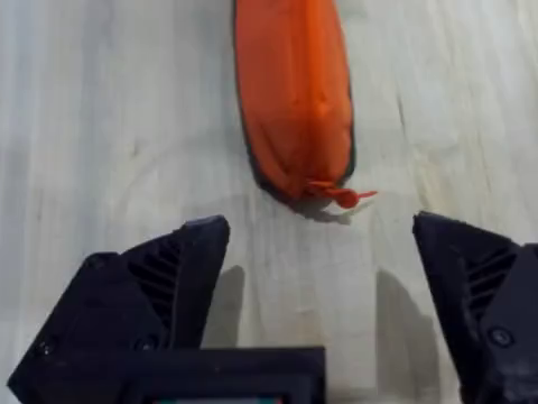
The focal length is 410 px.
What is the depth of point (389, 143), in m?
0.333
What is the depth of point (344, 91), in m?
0.261
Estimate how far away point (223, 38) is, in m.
0.340
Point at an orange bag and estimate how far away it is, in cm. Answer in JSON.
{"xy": [293, 69], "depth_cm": 23.8}
